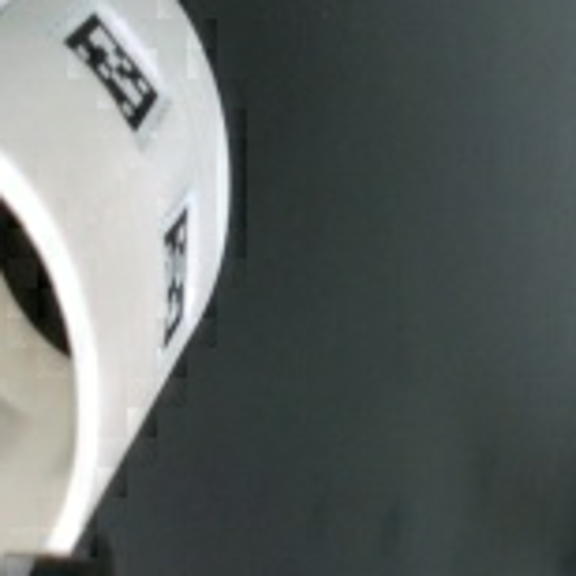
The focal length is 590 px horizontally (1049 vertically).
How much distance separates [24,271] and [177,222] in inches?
3.35

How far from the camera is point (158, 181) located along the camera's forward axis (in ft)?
0.50

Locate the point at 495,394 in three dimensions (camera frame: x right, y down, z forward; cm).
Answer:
(8.2, 2.4, 22.8)

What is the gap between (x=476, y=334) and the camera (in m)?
0.22

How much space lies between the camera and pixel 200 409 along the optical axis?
229 mm

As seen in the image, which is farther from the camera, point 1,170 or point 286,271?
point 286,271

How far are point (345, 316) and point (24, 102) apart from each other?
12.6cm

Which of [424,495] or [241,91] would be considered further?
[424,495]

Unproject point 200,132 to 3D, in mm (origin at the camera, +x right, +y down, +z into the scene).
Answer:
(-27, -27, 184)

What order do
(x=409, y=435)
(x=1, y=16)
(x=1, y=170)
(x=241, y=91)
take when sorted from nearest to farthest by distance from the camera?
1. (x=1, y=170)
2. (x=1, y=16)
3. (x=241, y=91)
4. (x=409, y=435)

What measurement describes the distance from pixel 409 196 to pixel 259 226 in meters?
0.06

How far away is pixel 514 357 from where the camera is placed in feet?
0.74

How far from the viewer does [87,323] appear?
116 mm

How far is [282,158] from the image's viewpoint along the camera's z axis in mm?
212

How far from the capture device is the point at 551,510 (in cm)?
23.8

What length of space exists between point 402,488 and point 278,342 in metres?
0.06

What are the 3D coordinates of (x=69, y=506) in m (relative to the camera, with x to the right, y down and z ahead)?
(-0.043, 0.024, 0.121)

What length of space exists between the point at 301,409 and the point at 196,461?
4.2 centimetres

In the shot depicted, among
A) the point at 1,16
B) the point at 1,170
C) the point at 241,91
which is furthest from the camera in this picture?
the point at 241,91

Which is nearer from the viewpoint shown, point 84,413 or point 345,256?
point 84,413

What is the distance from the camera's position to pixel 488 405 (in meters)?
0.23

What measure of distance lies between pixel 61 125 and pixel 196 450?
11.9 cm

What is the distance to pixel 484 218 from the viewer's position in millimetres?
215
